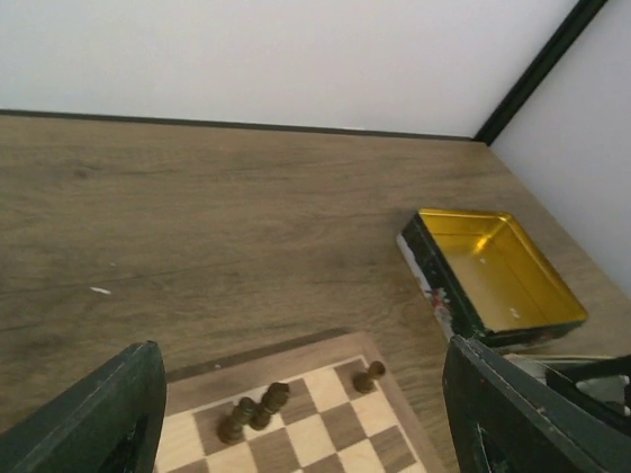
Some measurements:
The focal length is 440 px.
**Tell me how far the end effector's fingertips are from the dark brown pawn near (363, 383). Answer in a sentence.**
It measures 0.290m.

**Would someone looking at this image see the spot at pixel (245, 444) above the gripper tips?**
No.

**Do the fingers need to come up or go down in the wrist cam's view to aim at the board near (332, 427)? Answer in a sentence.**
Nudge it down.

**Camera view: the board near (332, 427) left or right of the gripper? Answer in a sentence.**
I'd say right.

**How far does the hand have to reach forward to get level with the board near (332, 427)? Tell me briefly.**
About 0.162m.

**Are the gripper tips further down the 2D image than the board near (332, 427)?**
No.

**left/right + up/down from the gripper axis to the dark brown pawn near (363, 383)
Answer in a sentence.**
Shift 0.049m right and 0.210m down.

